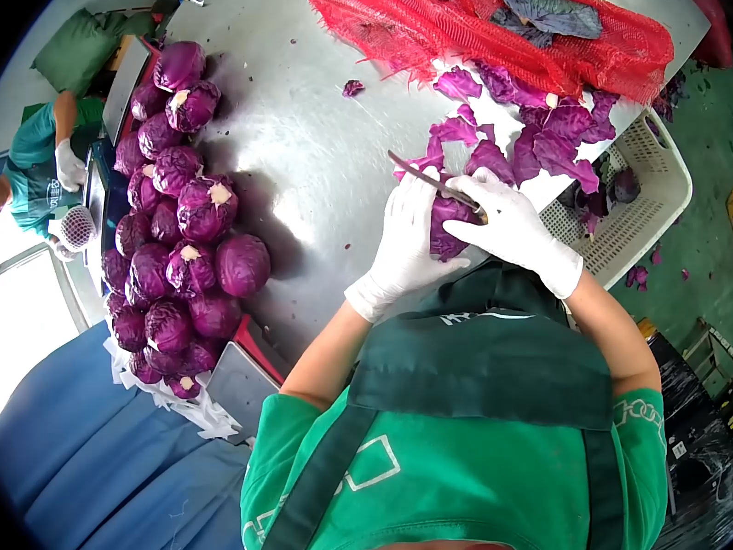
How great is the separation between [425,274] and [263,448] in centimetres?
26.3

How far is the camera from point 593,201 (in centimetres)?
59.3

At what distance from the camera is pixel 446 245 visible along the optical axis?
1.101 ft

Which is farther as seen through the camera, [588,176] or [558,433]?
[588,176]

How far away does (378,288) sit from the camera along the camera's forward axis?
33.6 centimetres

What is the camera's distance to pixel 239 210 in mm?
513

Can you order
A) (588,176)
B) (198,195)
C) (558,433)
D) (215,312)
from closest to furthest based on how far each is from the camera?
(558,433), (588,176), (198,195), (215,312)

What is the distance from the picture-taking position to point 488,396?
18.2 centimetres

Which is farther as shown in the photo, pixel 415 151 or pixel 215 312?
pixel 215 312

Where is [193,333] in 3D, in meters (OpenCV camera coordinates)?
(-0.373, 0.123, 0.517)

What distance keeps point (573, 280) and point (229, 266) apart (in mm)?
485

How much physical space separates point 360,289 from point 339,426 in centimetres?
17.8

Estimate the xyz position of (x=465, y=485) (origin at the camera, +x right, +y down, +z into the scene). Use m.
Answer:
(0.059, 0.131, 0.131)

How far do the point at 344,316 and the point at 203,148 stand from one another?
46.8 centimetres

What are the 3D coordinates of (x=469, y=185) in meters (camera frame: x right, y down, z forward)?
(0.105, -0.093, 0.267)

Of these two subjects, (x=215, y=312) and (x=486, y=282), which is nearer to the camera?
(x=486, y=282)

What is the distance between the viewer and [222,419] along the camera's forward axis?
75.9 centimetres

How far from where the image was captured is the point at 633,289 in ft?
2.658

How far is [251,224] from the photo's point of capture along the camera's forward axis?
1.678 ft

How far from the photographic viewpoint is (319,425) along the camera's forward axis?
0.686 feet

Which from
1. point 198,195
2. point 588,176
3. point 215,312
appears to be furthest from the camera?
point 215,312

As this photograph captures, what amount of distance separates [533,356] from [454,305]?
185 mm

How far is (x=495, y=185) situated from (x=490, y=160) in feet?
0.324
